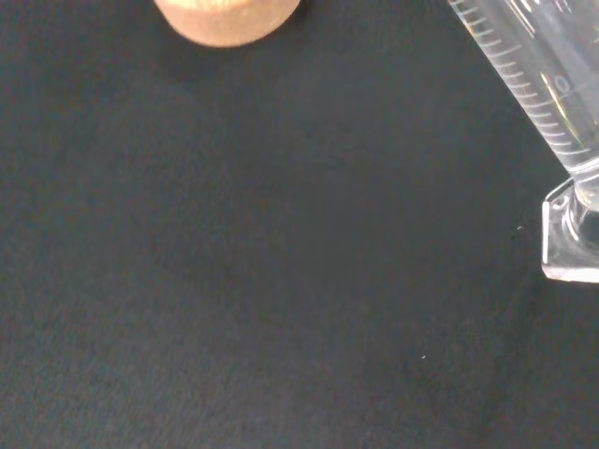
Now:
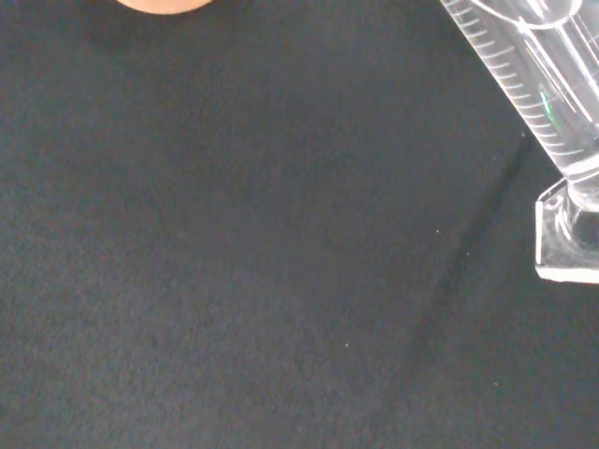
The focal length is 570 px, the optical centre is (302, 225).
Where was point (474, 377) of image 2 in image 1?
[581, 398]
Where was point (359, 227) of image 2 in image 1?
[429, 231]
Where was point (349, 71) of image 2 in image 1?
[409, 79]
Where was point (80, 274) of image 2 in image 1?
[148, 289]
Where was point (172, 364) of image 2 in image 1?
[234, 381]
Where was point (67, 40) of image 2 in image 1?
[147, 79]
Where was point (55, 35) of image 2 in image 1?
[137, 76]
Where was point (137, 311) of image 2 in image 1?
[200, 324]
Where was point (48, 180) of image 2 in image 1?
[124, 201]
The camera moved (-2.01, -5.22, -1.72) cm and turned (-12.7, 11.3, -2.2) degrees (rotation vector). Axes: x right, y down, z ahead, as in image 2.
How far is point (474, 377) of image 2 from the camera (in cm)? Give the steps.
Match in image 1: (581, 398)
Lens distortion: small
Corrected for the turn = (581, 398) rotated by (12.7, -11.3, 2.2) degrees = (440, 267)
Shift in y = 267 - 377 = -110 px
Pixels from centre = 267 - 225 = 42 px
Depth = (focal length * move down - pixels from centre * move ahead) / shift = (570 * (-5.22) - 42 * (-1.72)) / (-110) = (-2975.4 - (-72.24)) / (-110) = -2903.16 / (-110) = 26.4 cm
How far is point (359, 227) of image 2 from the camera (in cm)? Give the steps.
Match in image 1: (429, 231)
Lens distortion: small
Corrected for the turn = (429, 231) rotated by (12.7, -11.3, 2.2) degrees = (318, 107)
Shift in y = 107 - 227 = -120 px
Pixels from centre = 107 - 225 = -118 px
Depth = (focal length * move down - pixels from centre * move ahead) / shift = (570 * (-5.22) - (-118) * (-1.72)) / (-120) = (-2975.4 - 202.96) / (-120) = -3178.36 / (-120) = 26.5 cm
